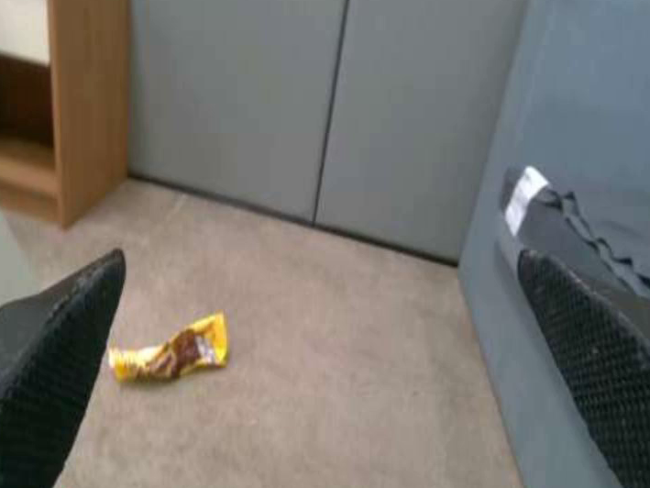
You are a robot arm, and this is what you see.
Query: Estimate the distance from the camera to point column 155, row 138.
Result: Looks like 85.0 cm.
Query: So how far away from us is point column 173, row 144 in this picture?
Result: Around 84.6 cm.
Query: Tell me the distance from the camera to point column 288, row 23.
Result: Around 70.5 cm.
Query: Estimate depth: point column 430, row 171.
Result: Depth: 82.8 cm.
Query: Give the depth of point column 649, row 401 relative to the camera.
Result: 8.3 cm from the camera.
